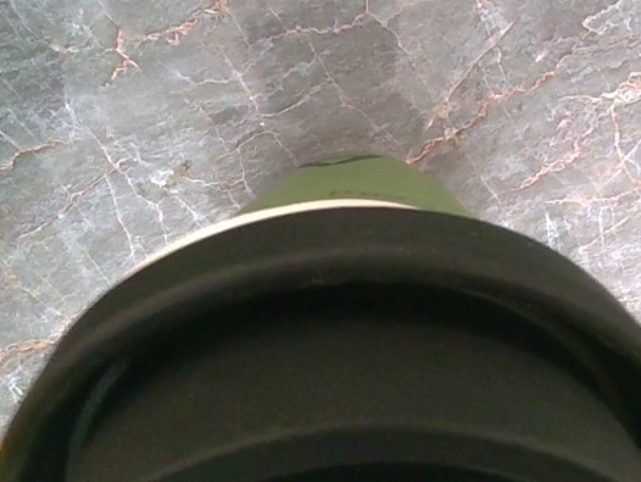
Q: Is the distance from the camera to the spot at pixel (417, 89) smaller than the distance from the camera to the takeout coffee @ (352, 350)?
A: No.
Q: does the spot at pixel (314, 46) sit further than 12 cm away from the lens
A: Yes.
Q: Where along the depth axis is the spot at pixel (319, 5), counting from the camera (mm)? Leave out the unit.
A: 153
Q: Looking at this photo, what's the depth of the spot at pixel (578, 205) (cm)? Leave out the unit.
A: 16.8
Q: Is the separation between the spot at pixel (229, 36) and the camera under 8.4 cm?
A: No.
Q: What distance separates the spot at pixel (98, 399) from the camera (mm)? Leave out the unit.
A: 63
